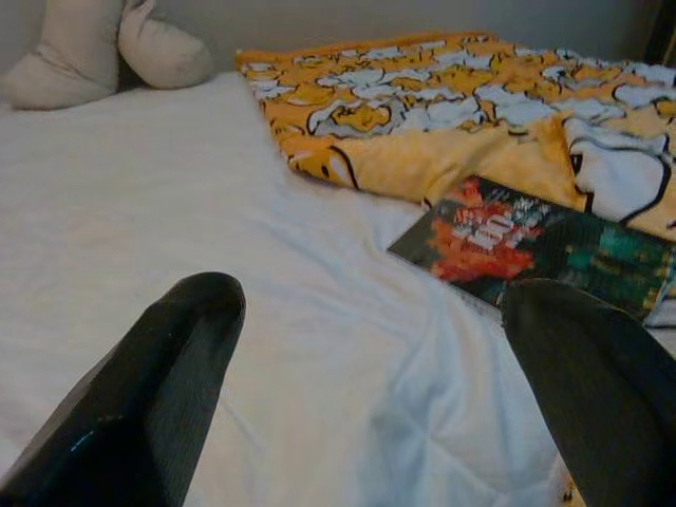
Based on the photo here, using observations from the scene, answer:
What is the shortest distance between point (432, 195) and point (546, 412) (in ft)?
1.257

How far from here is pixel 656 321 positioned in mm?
302

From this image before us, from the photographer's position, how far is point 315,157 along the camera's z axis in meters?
0.530

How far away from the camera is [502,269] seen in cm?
35.9

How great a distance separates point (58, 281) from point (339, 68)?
2.673ft

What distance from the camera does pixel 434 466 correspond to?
0.260m

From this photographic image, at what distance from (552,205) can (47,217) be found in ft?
1.890

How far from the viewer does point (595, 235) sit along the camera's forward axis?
0.365m

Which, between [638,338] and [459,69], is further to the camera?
[459,69]

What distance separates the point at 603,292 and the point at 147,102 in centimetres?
93.5

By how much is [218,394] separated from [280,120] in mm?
699

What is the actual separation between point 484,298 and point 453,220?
9.9 cm

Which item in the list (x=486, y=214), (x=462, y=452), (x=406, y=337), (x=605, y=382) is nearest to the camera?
(x=605, y=382)

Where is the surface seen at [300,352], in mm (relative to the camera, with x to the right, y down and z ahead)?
(-31, 73, 317)

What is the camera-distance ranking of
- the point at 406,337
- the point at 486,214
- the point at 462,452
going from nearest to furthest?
the point at 462,452, the point at 406,337, the point at 486,214

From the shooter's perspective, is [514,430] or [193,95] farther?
[193,95]

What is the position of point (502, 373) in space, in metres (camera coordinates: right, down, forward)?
(0.110, 0.083, 0.296)

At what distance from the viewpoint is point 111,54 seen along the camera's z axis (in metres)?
0.989

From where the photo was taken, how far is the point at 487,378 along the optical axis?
11.59 inches

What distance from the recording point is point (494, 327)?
1.059ft

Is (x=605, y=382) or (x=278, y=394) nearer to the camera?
(x=605, y=382)

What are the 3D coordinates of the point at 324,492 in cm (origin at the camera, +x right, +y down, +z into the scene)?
(-1.0, 13.5, 24.2)

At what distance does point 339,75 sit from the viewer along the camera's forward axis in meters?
0.968
